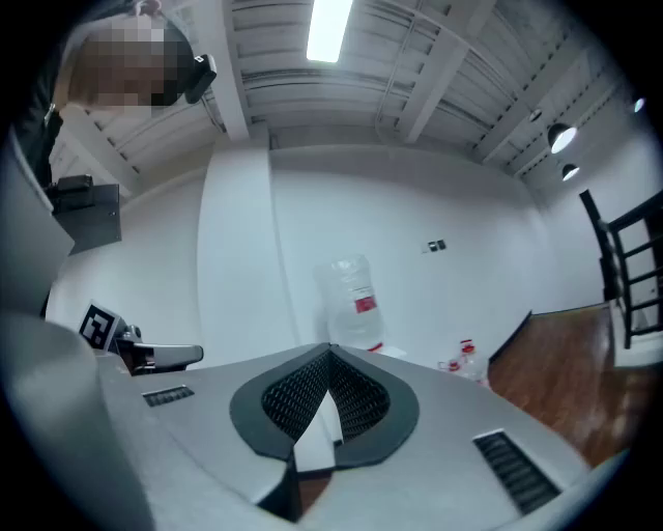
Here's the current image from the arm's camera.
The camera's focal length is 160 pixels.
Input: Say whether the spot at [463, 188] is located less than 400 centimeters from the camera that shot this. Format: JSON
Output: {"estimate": true}
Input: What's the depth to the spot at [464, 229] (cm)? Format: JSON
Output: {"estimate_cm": 154}
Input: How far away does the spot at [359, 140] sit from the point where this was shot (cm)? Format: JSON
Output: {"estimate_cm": 165}
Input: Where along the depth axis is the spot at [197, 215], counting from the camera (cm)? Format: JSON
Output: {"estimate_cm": 125}
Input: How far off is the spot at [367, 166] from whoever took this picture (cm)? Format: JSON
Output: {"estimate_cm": 160}
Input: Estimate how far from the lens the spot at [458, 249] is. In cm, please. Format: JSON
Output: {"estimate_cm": 147}
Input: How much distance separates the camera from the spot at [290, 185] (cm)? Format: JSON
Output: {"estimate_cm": 145}
